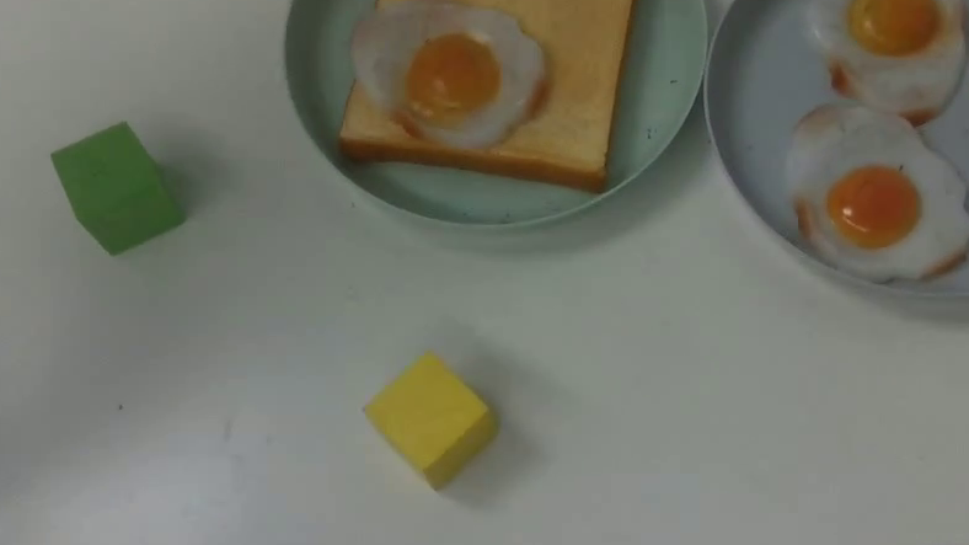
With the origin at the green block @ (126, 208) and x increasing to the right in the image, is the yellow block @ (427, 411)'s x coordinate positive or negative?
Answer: Positive
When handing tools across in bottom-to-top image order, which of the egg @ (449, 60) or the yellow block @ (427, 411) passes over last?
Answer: The egg
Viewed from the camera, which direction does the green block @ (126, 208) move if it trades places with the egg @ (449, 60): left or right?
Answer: Right
